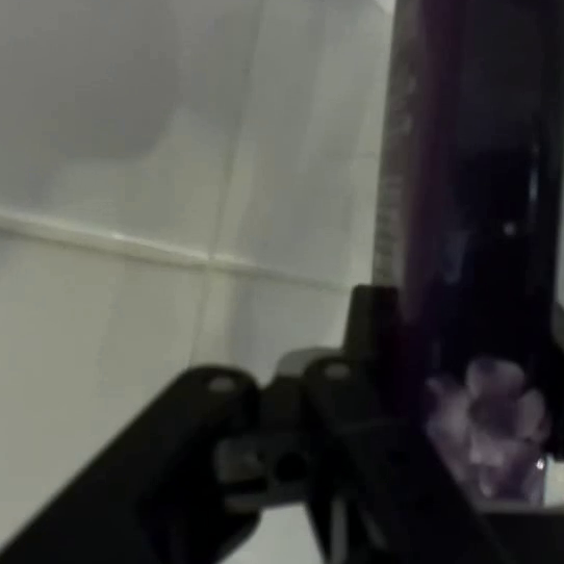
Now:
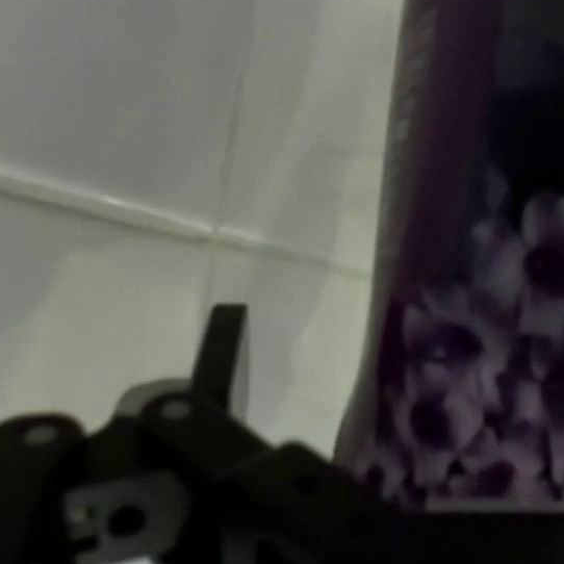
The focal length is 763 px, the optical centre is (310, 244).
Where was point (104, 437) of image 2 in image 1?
on the gripper
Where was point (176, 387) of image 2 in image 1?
on the gripper
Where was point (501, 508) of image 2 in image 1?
on the gripper
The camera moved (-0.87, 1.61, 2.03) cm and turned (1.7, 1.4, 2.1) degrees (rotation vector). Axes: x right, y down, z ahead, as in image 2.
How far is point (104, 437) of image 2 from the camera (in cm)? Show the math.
In image 1: it moves with the camera, so can't triangulate
Depth by eye ≈ 11.6 cm
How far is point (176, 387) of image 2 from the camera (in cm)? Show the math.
In image 1: it moves with the camera, so can't triangulate
Depth by eye ≈ 11.9 cm
